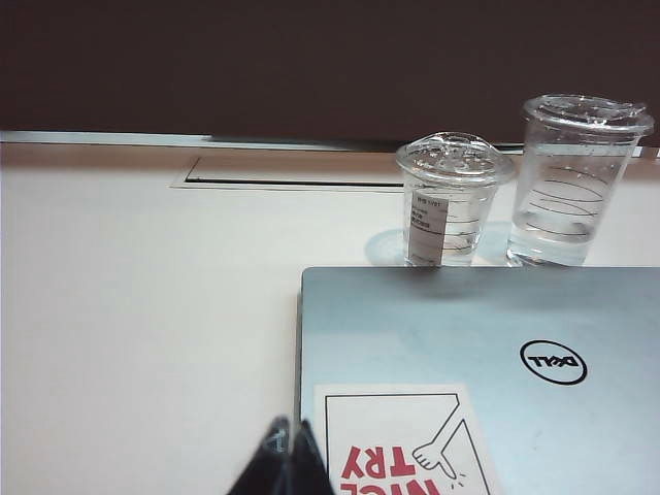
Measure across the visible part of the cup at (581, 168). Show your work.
Physical span ≈ 14.2 cm
Opposite edges: (571, 264), (590, 97)
Apparent span = √((590 − 571)² + (264 − 97)²) = 168 px
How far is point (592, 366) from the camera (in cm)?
30.2
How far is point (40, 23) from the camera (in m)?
0.584
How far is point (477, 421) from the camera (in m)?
0.262
